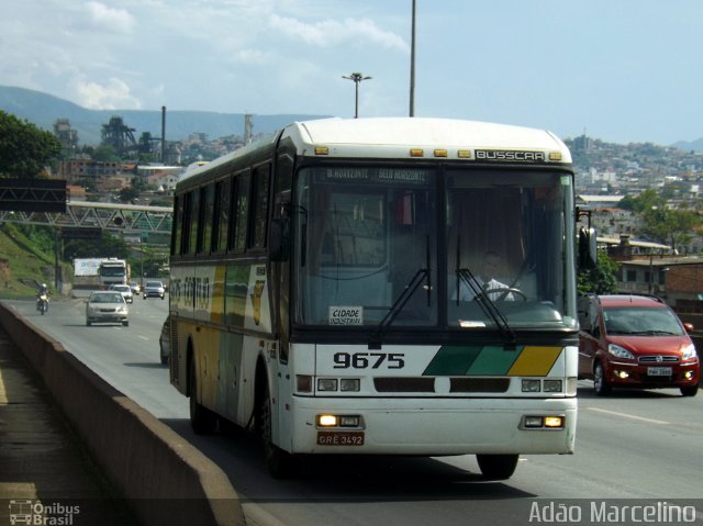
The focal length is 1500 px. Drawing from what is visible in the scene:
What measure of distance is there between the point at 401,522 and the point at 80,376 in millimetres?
7074

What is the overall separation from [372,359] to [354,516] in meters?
1.33

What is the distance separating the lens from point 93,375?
55.2 feet

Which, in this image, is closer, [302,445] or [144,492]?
[144,492]

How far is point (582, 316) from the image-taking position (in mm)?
14703

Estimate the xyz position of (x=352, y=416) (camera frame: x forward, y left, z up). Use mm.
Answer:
(11797, -4, -1211)

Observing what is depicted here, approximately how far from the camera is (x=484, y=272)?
12.2 meters

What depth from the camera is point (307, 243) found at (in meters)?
12.1

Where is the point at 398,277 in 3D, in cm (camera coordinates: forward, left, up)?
(1207, -38, -12)

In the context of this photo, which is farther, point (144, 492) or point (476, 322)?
point (476, 322)

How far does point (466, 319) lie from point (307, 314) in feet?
4.22

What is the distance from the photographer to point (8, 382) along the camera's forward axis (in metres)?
26.1

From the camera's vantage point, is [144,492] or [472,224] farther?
[472,224]

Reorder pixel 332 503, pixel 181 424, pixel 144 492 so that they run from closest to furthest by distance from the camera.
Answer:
1. pixel 144 492
2. pixel 332 503
3. pixel 181 424

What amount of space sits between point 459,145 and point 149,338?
130ft

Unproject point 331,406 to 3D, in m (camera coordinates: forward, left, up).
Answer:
(11.78, 0.16, -1.13)

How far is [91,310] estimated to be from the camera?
2477 inches

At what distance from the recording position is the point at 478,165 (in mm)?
12328

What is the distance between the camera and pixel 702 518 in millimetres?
11094

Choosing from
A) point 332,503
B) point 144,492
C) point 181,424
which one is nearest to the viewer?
point 144,492

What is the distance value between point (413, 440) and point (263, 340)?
2036 mm

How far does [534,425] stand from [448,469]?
2579 millimetres

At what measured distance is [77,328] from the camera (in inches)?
2331
